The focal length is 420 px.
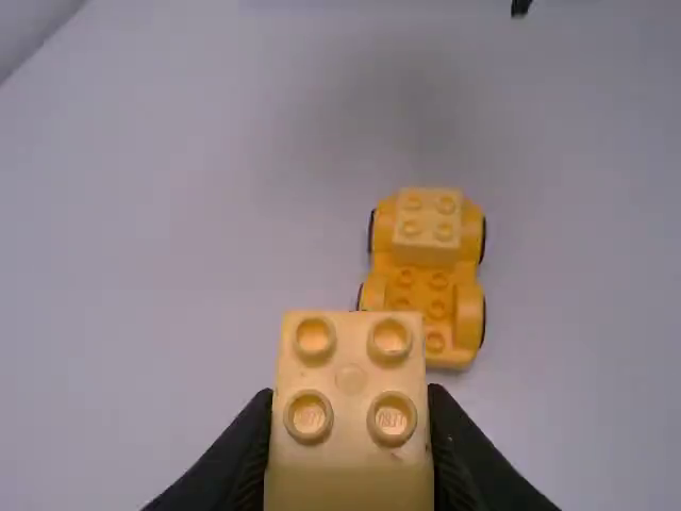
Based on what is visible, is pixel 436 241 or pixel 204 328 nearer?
pixel 436 241

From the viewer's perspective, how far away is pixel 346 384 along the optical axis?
85mm

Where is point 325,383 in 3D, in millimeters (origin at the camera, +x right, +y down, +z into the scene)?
(-5, 26, 86)

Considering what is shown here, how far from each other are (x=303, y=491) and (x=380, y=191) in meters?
0.21

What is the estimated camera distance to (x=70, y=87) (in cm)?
37.7

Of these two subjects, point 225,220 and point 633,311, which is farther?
point 225,220

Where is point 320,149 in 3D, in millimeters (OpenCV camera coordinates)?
(-21, -79, 297)

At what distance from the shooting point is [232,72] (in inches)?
14.29

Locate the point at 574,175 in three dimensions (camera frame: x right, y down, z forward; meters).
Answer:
(0.143, -0.054, 0.263)

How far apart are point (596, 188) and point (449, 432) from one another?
0.24m

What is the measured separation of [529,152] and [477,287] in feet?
0.45

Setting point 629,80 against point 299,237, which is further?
point 629,80

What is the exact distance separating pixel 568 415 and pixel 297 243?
0.17 m

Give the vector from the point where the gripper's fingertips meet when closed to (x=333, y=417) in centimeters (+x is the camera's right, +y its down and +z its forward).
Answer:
(-0.4, -0.3, -1.3)

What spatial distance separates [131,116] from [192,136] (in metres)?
0.07

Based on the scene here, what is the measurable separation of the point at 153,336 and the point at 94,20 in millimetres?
413

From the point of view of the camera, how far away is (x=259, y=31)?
1.312 ft

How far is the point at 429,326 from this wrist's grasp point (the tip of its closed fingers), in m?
0.10

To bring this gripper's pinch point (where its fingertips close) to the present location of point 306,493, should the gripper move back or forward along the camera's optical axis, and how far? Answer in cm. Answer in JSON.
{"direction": "back", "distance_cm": 1.8}

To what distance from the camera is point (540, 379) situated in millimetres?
195

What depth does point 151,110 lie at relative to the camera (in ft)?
1.13

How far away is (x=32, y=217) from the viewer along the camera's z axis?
0.29m

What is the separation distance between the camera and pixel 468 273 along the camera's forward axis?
0.666 feet

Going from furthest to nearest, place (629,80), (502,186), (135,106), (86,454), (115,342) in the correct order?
(135,106)
(629,80)
(502,186)
(115,342)
(86,454)

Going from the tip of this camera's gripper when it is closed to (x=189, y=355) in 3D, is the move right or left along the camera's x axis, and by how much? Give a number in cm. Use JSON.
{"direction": "left", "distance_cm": 8.5}

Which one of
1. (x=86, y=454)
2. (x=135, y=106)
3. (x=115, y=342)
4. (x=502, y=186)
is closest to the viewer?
(x=86, y=454)

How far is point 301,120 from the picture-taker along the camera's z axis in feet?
1.04
